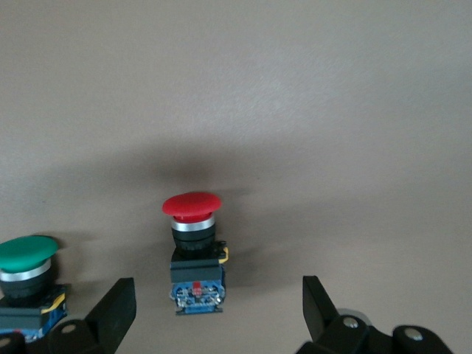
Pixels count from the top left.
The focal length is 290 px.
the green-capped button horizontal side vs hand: left
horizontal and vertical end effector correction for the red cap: 0.7 inches left / 1.5 inches up
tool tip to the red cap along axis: 1.3 inches
